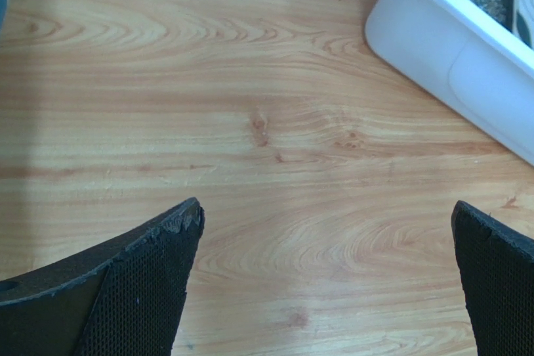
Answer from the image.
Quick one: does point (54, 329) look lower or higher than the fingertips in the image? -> lower
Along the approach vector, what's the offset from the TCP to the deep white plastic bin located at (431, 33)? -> 23.6 centimetres
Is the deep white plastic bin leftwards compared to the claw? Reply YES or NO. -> NO
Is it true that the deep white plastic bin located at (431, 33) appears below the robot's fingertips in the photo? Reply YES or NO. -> NO
